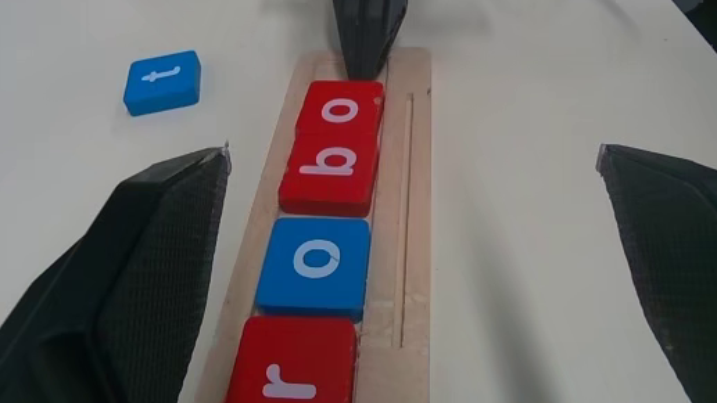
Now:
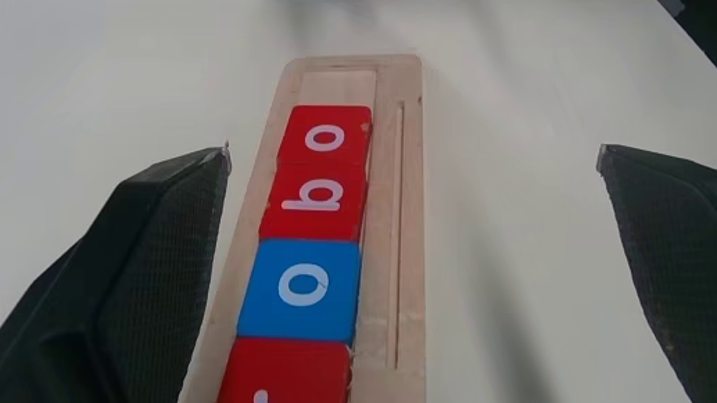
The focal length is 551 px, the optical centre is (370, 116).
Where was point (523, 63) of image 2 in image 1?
[531, 56]
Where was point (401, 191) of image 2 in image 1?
[409, 180]
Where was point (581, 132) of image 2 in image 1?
[586, 124]
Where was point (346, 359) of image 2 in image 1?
[353, 337]
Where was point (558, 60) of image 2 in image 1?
[565, 53]
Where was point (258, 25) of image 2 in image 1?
[272, 18]
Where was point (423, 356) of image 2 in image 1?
[427, 335]
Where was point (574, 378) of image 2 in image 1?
[572, 359]
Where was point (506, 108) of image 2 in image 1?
[513, 100]
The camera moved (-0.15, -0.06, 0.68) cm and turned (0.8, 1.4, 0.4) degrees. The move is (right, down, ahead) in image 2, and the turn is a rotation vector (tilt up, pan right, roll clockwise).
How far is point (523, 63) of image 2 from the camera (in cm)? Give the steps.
In image 1: (531, 56)
Lens distortion: small
Corrected for the turn = (531, 56) rotated by (-0.8, -1.4, -0.4) degrees = (516, 63)
Shift in x = 516 - 523 = -7 px, too small to triangulate
Estimated depth ≈ 23.8 cm
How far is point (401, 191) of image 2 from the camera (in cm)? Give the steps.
In image 1: (409, 180)
Lens distortion: small
Corrected for the turn = (409, 180) rotated by (-0.8, -1.4, -0.4) degrees = (396, 187)
Shift in x = 396 - 401 = -5 px, too small to triangulate
Estimated depth ≈ 18.3 cm
